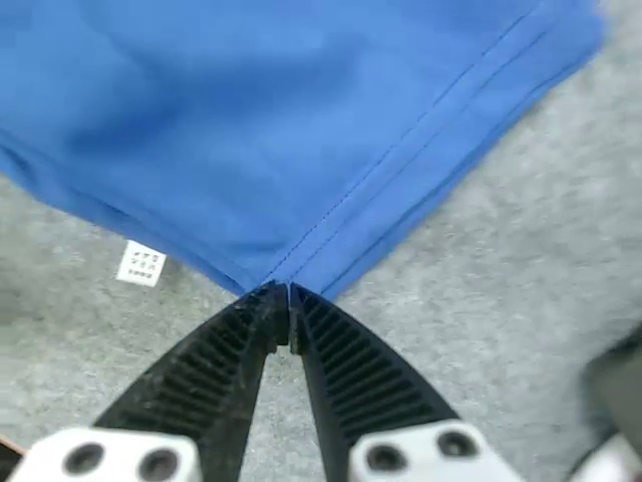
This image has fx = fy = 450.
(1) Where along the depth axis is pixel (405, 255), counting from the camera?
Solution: 18.7 centimeters
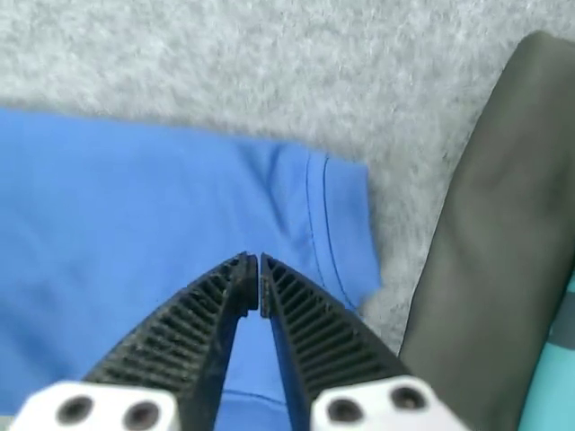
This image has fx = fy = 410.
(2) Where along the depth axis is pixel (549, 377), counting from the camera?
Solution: 15.2 centimeters
